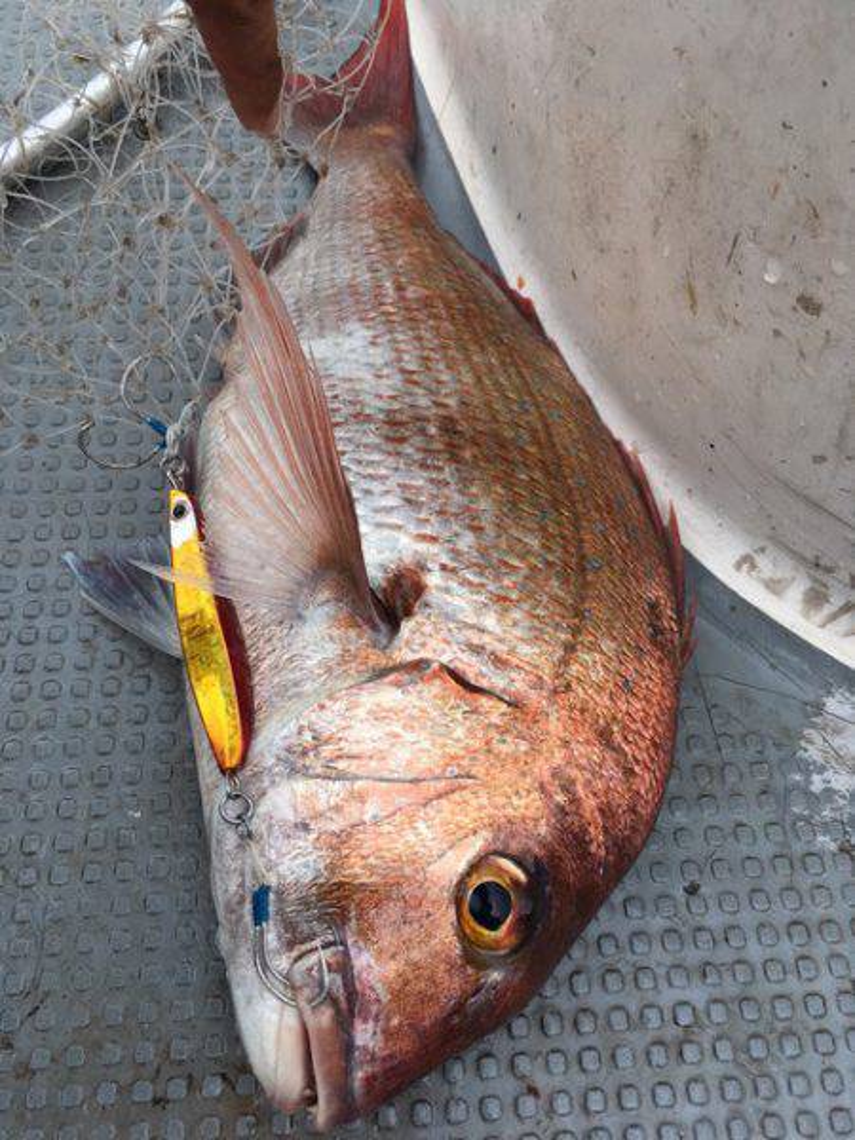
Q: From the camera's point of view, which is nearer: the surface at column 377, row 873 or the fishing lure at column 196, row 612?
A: the surface at column 377, row 873
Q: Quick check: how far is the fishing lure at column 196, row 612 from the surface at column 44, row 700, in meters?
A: 0.091 m
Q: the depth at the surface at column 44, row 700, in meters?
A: 0.575 m
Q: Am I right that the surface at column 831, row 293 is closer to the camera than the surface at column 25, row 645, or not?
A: yes
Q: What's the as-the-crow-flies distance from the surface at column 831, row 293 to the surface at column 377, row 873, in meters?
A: 0.220 m
